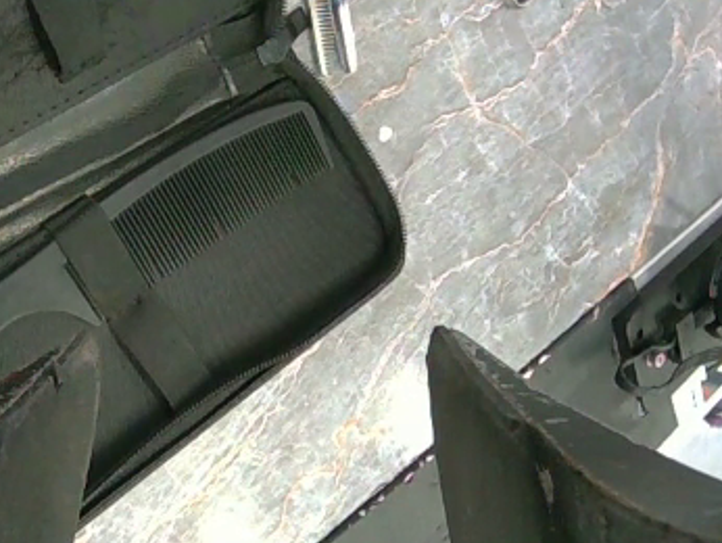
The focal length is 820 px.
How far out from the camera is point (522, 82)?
40.8cm

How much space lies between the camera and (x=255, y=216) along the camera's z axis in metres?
0.310

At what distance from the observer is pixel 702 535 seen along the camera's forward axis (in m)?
0.060

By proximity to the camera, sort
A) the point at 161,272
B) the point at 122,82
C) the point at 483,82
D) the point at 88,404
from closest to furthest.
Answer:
the point at 88,404 < the point at 122,82 < the point at 161,272 < the point at 483,82

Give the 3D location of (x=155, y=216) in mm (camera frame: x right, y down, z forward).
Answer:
(-73, -20, 283)

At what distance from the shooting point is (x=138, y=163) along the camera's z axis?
279mm

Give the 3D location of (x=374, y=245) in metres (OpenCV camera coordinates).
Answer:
(0.005, -0.011, 0.328)

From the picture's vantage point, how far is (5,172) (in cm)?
24.7

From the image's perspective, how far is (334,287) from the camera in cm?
32.0

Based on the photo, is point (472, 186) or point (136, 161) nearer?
point (136, 161)

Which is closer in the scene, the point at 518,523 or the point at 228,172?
the point at 518,523

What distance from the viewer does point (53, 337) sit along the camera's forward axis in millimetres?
266

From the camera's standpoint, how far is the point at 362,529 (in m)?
0.383

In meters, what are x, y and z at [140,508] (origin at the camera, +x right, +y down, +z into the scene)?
(-0.085, 0.091, 0.310)

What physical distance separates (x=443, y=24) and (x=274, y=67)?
0.102m

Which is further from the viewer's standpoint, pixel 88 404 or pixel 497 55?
pixel 497 55

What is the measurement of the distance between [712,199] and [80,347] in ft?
1.583

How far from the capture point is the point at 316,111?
0.313 metres

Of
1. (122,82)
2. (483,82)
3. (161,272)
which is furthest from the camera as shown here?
(483,82)

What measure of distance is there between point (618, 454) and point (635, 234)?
0.416 meters

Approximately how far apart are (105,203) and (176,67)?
0.053 m

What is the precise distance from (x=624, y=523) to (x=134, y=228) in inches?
9.23

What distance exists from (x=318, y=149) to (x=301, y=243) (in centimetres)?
3.7
